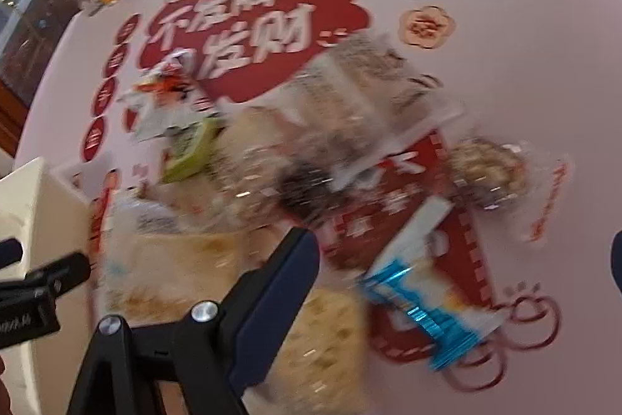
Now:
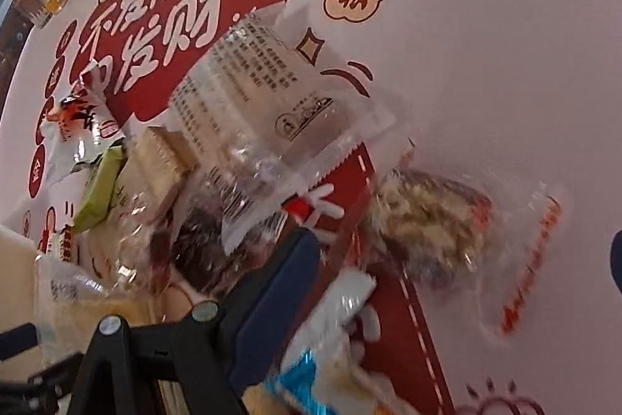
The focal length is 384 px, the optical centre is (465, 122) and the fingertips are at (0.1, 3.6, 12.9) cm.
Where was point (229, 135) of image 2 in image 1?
[351, 108]
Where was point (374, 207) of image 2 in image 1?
[454, 157]
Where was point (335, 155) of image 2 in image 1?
[418, 131]
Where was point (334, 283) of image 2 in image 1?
[421, 208]
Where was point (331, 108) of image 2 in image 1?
[422, 98]
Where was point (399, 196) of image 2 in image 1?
[472, 149]
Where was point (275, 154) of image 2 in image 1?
[385, 123]
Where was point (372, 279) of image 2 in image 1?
[449, 205]
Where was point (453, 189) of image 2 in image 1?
[504, 149]
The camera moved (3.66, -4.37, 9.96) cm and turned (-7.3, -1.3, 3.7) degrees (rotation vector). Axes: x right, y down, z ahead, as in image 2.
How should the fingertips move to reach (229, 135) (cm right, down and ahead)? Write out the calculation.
In image 1: (351, 108)
Lens distortion: too large to triangulate
Depth by eye ≈ 15.4 cm
Right of the camera ≈ -10.9 cm
Down from the camera ≈ 0.6 cm
From the fingertips = (right, down, depth) − fingertips = (-10.9, 0.6, 15.4) − (0.1, 3.6, 12.9) = (-11.0, -3.0, 2.5) cm
If I closed now, would that point be between the fingertips? no
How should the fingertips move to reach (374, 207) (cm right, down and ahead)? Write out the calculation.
In image 1: (454, 157)
Lens distortion: small
With the camera's turn undone = (454, 157) rotated by (7.3, 1.3, -3.7) degrees = (463, 108)
Parallax in y = 108 − 207 = -99 px
Pixels from centre = 108 − 122 = -14 px
Depth = (focal length × move down − pixels from centre × move ahead) / parallax = (384 × (-4.37) − (-14) × 9.96) / (-99) = (-1678.08 − (-139.44)) / (-99) = -1538.64 / (-99) = 15.5 cm
Right of the camera ≈ -3.8 cm
Down from the camera ≈ 3.6 cm
From the fingertips = (right, down, depth) − fingertips = (-3.8, 3.6, 15.5) − (0.1, 3.6, 12.9) = (-3.9, 0.0, 2.6) cm
If I closed now, would that point be between the fingertips? no
